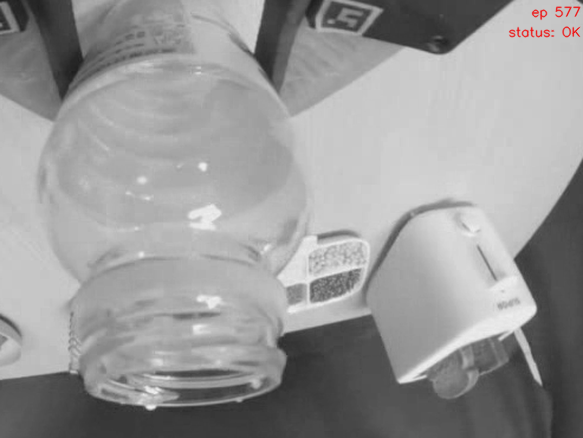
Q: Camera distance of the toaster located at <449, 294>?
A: Around 36.8 centimetres.
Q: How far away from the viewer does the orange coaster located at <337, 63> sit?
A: Somewhere near 11.1 centimetres.
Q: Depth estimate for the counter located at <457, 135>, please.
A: Somewhere near 35.6 centimetres.
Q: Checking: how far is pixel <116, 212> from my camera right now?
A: It's about 7.2 centimetres away.
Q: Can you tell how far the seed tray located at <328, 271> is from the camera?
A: Roughly 46.2 centimetres.
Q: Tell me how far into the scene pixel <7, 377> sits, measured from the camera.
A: I'd estimate 53.3 centimetres.
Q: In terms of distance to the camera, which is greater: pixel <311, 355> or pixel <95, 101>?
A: My answer is pixel <311, 355>.
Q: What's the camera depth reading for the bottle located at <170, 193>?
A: Estimated at 7.3 centimetres.
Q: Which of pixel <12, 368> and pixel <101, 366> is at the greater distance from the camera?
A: That would be pixel <12, 368>.
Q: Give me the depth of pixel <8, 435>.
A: That's 50.5 centimetres.
